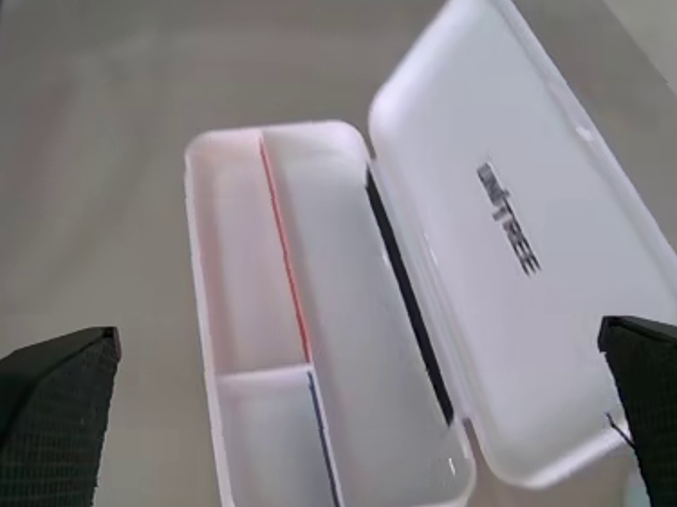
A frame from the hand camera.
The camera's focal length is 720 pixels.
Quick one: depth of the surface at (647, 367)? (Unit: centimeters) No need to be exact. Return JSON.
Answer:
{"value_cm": 9}
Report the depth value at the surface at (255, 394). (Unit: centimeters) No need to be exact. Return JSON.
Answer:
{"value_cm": 27}
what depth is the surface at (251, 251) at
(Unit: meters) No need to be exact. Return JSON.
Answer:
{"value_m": 0.32}
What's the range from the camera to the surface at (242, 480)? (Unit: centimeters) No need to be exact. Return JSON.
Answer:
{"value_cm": 25}
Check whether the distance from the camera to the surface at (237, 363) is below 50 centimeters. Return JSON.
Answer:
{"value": true}
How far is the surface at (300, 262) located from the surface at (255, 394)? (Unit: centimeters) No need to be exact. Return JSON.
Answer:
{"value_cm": 7}
